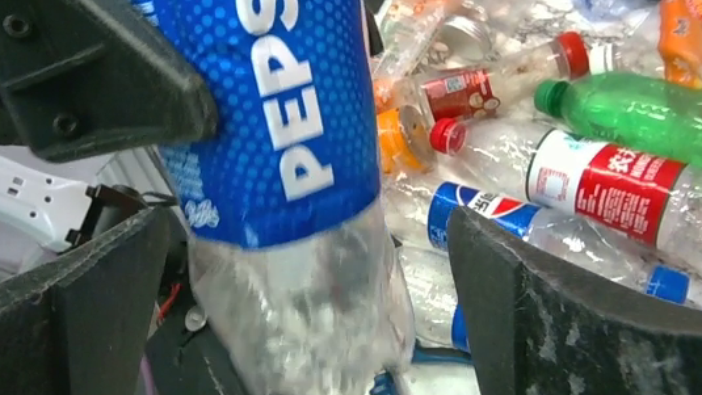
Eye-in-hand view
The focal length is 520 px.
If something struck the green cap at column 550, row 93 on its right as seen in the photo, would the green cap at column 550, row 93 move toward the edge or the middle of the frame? The middle.
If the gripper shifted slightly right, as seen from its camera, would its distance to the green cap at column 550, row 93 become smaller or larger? Smaller.
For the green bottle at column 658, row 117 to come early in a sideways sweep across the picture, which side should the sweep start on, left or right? Right.
